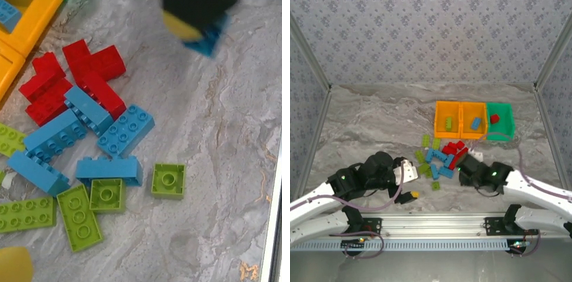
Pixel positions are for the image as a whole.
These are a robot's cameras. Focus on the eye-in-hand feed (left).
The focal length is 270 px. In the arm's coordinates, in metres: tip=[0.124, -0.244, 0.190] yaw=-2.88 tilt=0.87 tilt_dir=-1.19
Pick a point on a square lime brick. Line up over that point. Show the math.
Square lime brick: pixel (168, 180)
Spot straight below the gripper: (191, 273)
Offset right in the image ≈ -0.020 m
Offset up in the image ≈ 0.088 m
Image right, in the arm's axes = (cos(yaw), sin(yaw)) = (cos(-2.88), sin(-2.88)) = (-0.966, -0.259)
Image up, in the arm's axes = (-sin(yaw), cos(yaw)) = (0.259, -0.966)
Move = offset right · image right + offset up · image up = -0.020 · (-0.966, -0.259) + 0.088 · (0.259, -0.966) = (0.042, -0.080) m
New position = tip + move = (0.124, -0.244) + (0.042, -0.080) = (0.166, -0.324) m
Distance to move = √(0.042² + (-0.080)²) = 0.090 m
Lined up before moving (within 0.02 m)? 0.090 ≥ 0.02, so no
